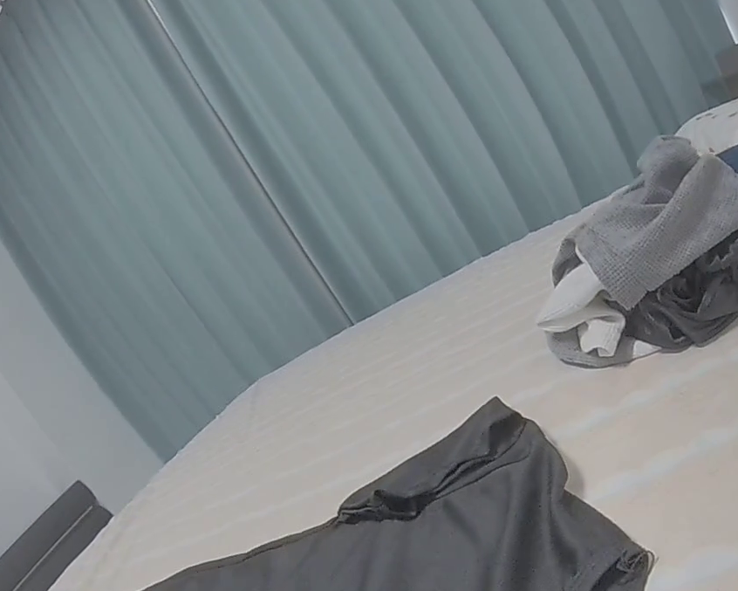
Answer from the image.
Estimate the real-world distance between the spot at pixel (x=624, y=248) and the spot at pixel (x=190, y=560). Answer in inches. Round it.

22 inches

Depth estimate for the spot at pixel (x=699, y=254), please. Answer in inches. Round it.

11 inches

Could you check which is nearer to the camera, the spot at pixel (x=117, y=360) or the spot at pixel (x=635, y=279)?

the spot at pixel (x=635, y=279)

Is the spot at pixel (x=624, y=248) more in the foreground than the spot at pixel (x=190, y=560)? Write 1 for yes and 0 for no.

1

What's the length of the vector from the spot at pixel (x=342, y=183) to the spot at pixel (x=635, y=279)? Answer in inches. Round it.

60 inches

